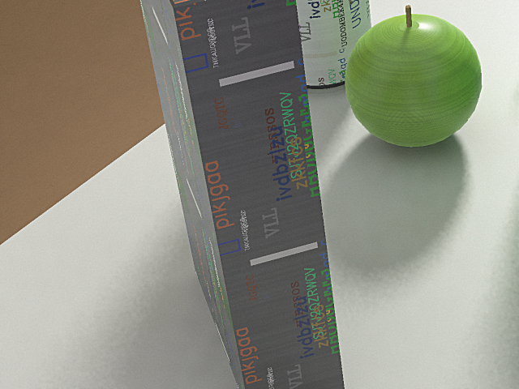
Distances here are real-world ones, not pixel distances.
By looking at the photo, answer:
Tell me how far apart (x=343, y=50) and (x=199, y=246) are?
18.0 cm

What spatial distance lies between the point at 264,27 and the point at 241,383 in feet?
0.508

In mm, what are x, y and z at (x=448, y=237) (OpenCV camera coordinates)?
(82, 18, 580)

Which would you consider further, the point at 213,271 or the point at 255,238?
the point at 213,271

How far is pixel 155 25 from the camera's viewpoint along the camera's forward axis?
1.535 ft

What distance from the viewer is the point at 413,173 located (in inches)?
24.39

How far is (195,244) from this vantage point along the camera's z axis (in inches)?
21.51

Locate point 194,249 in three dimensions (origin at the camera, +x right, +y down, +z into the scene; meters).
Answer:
(-0.027, 0.023, 0.557)

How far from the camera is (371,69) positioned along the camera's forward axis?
60.5 cm

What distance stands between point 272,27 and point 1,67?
1878 millimetres

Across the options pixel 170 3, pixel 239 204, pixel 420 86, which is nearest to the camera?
pixel 170 3

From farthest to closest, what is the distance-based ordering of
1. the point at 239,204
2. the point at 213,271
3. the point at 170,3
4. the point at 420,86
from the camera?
the point at 420,86, the point at 213,271, the point at 239,204, the point at 170,3

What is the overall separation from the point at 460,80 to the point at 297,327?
0.563 ft

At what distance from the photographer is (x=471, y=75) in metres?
0.608

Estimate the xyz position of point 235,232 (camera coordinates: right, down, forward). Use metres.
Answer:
(-0.008, 0.013, 0.453)

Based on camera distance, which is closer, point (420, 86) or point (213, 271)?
point (213, 271)

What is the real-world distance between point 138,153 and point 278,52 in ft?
0.832

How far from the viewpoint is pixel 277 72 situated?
42.1cm

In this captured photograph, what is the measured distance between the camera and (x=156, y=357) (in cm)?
54.4

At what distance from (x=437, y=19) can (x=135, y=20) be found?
1.721 metres

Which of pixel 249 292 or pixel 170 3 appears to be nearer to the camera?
pixel 170 3

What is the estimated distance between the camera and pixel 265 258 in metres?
0.463

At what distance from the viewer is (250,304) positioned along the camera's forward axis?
47.3 centimetres
